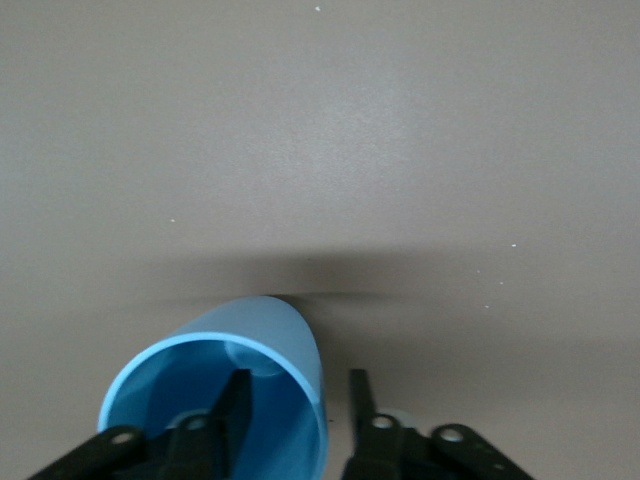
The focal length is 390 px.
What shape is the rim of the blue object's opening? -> Round, like a circle
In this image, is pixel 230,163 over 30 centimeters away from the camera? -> no
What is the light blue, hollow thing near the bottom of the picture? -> Cup
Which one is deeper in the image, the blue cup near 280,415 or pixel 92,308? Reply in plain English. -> The farther one is pixel 92,308.
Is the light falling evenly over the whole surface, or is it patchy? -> It's patchy, with a soft bright glare toward the upper middle and darker shadows lower down.
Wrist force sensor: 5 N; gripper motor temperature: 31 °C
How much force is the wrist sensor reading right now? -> 5 N
